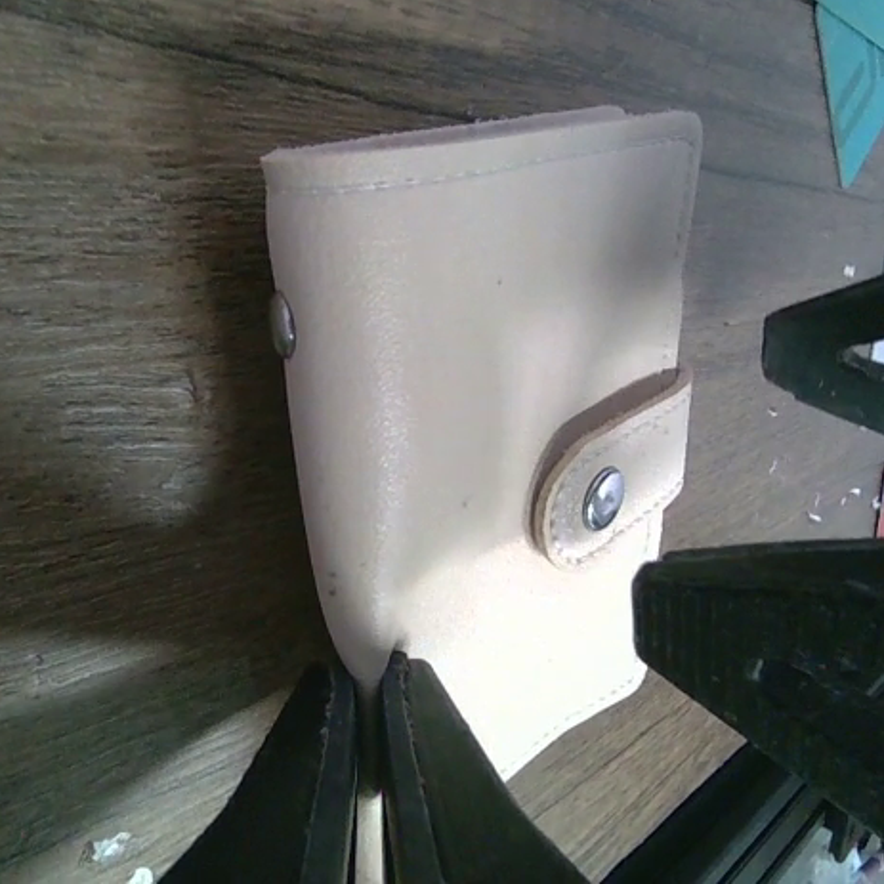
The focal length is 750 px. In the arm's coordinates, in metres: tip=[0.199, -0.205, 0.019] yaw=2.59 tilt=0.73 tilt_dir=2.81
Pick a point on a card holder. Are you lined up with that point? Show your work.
Card holder: pixel (478, 277)
Going straight down, the gripper lands at: (307, 660)
Offset right in the image: about 0.010 m
Offset up in the image: about 0.053 m
Image right, in the arm's axes = (cos(yaw), sin(yaw)) = (cos(2.59), sin(2.59)) = (-0.852, 0.524)
Image up, in the arm's axes = (-sin(yaw), cos(yaw)) = (-0.524, -0.852)
Move = offset right * image right + offset up * image up = 0.010 * (-0.852, 0.524) + 0.053 * (-0.524, -0.852) = (-0.036, -0.040) m
Target = tip + move = (0.199, -0.205) + (-0.036, -0.040) = (0.163, -0.245) m
Length of the move = sqrt((-0.036)^2 + (-0.040)^2) = 0.054 m
Lined up (within 0.02 m)? 0.054 >= 0.02, so no
